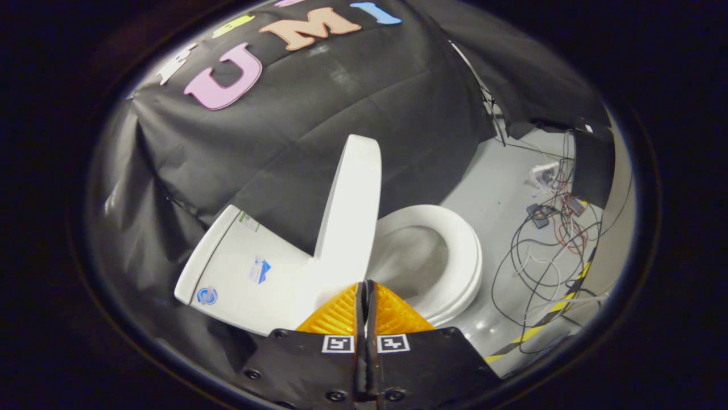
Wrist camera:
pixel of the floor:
(495,181)
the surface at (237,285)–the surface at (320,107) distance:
64.0cm.
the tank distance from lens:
34.1cm.
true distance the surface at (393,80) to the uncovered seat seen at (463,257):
70.8cm.
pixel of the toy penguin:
No toy penguin visible.
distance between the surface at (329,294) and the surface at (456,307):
25.5cm.
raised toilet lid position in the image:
(352,210)
